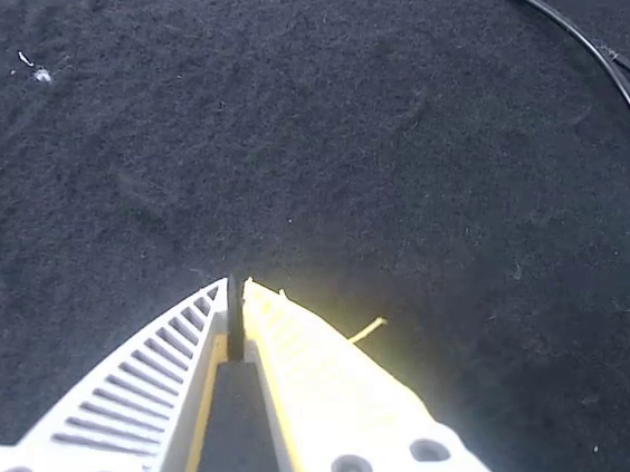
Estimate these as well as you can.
The spot at 627,47 is at a depth of 21 centimetres.
In camera coordinates, the spot at 514,373 has a depth of 16 centimetres.
The direct distance between the spot at 514,373 and the spot at 280,272 works out to 8 centimetres.
